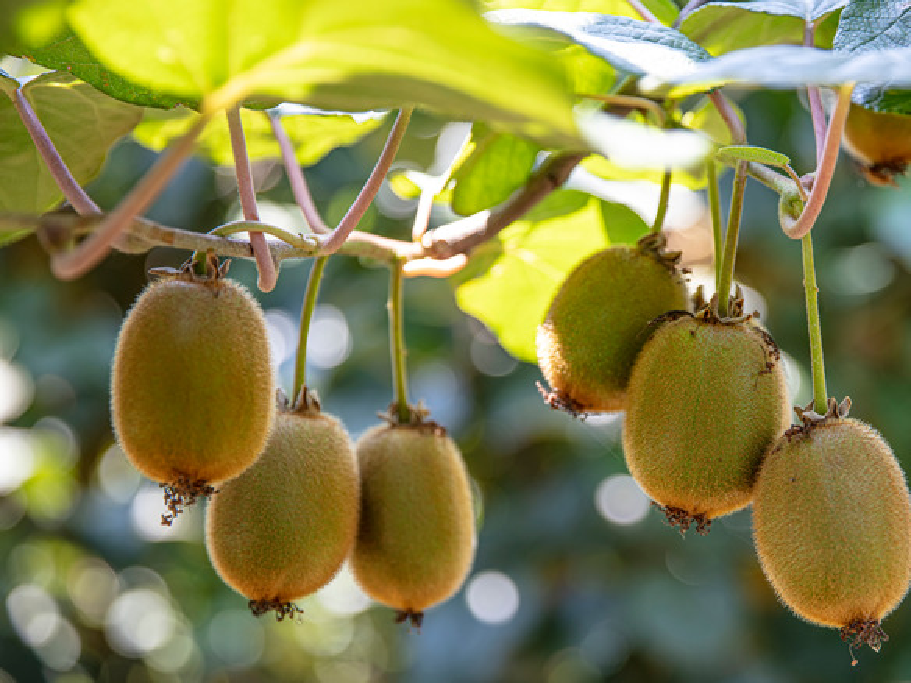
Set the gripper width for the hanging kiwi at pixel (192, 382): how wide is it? About 4.6 cm.
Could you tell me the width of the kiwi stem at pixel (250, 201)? Close to 0.5 cm.
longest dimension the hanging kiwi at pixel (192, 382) 7.5 cm, roughly.
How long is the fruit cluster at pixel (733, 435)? I'd put the fruit cluster at pixel (733, 435) at 13.5 cm.
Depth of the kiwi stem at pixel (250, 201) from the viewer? Around 46.6 cm.
